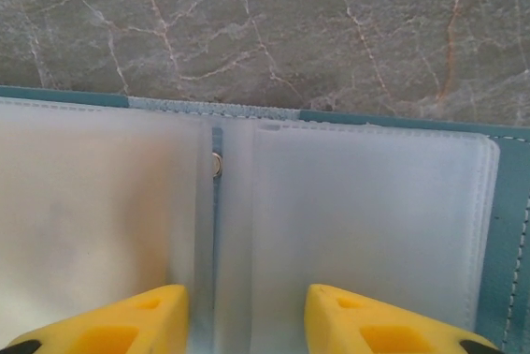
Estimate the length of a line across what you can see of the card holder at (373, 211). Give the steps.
Real span ≈ 6.2 cm
Opposite edges: (216, 254), (481, 266)
Apparent span = √((481 - 216)² + (266 - 254)²) = 265 px
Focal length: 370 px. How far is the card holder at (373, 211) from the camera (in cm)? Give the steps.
Depth = focal length × real span / apparent span = 370 × 6.2 / 265 = 8.7 cm
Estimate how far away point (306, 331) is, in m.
0.09
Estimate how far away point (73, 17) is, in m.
0.09
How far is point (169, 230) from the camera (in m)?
0.09
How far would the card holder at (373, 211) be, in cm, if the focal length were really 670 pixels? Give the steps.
Depth = focal length × real span / apparent span = 670 × 6.2 / 265 = 15.7 cm
